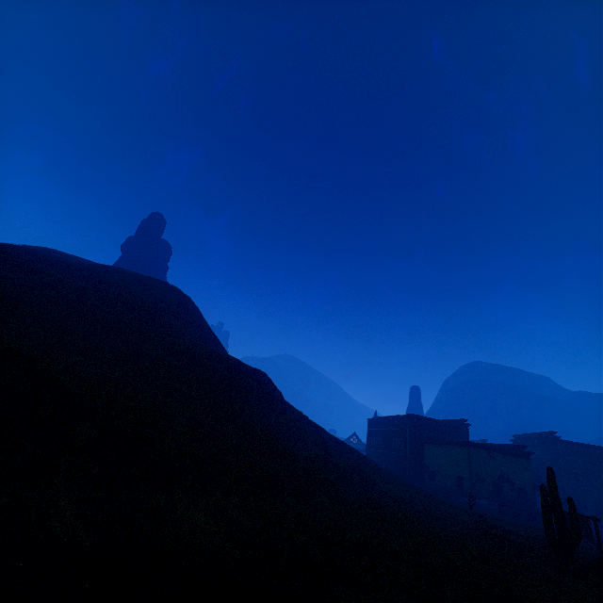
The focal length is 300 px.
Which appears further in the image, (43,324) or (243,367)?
(243,367)

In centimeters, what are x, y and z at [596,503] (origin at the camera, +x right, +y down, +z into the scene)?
(4510, 3086, 4603)

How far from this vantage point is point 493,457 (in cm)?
4141

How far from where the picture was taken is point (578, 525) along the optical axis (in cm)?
1362

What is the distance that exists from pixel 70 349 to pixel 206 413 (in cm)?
1003

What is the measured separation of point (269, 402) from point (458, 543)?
21032 mm

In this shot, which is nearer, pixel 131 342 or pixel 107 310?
pixel 131 342

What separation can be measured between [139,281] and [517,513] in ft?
191

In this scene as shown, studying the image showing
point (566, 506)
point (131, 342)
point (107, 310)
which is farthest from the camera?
point (566, 506)

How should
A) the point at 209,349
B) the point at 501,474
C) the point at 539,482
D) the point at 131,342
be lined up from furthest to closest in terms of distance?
the point at 539,482
the point at 501,474
the point at 209,349
the point at 131,342

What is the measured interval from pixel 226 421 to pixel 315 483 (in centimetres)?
723

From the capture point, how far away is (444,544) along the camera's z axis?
1444 centimetres

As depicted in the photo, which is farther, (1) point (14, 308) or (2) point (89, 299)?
(2) point (89, 299)

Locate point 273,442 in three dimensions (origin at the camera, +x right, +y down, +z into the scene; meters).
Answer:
(-1.97, 9.97, 21.34)

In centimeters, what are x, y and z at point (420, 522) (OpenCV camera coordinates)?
(743, 1377, 1880)

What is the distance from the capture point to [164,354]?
26.2 metres

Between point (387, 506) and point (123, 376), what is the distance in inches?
837

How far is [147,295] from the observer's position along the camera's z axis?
126 feet

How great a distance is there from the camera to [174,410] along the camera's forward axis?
17.7 meters

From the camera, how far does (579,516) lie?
19734 mm

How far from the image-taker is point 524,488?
134ft

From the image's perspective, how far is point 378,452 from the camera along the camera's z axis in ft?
194

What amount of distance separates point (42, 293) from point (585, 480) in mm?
75538
